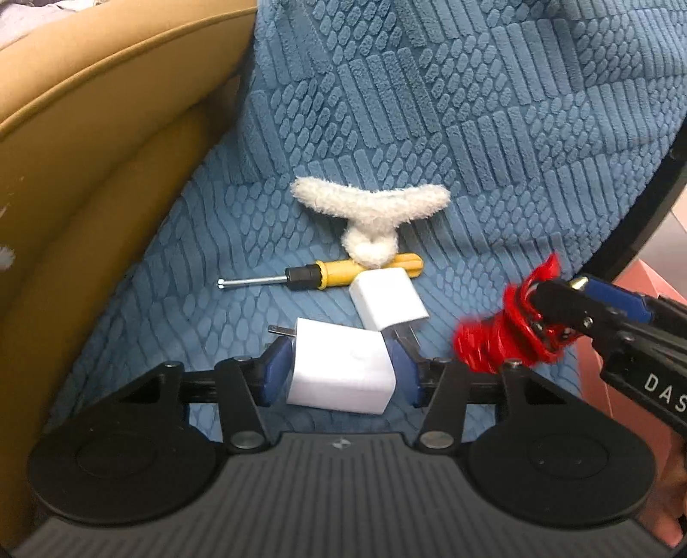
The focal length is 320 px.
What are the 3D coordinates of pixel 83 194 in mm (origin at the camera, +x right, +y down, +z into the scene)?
(-110, -32, 100)

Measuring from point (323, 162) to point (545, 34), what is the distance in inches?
7.70

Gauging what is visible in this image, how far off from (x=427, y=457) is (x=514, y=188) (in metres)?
0.24

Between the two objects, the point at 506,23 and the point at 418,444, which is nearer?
the point at 418,444

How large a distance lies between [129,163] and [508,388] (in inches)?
7.50

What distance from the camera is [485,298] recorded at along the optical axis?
281 millimetres

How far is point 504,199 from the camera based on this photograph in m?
0.24

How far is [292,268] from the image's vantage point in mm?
219

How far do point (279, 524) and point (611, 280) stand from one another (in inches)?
13.93

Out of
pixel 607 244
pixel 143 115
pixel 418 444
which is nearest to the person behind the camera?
pixel 418 444

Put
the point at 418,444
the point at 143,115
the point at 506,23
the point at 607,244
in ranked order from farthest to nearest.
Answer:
the point at 607,244 → the point at 506,23 → the point at 143,115 → the point at 418,444

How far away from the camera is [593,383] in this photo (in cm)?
23.0

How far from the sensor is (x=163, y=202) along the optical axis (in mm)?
176

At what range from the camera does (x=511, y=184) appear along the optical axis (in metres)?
0.23

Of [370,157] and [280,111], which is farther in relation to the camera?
[370,157]

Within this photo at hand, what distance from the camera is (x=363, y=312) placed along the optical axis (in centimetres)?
21.7

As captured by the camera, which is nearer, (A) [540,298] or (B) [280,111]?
(A) [540,298]

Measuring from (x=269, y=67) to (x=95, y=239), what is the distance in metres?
0.15

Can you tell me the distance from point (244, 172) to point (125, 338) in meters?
0.14

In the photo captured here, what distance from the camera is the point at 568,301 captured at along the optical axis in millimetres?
126

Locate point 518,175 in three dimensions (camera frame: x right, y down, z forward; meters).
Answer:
(0.139, -0.076, 0.220)

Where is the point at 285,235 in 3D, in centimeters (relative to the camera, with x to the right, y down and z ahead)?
(-4.3, -2.6, 23.7)

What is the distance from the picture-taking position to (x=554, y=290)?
0.14 meters
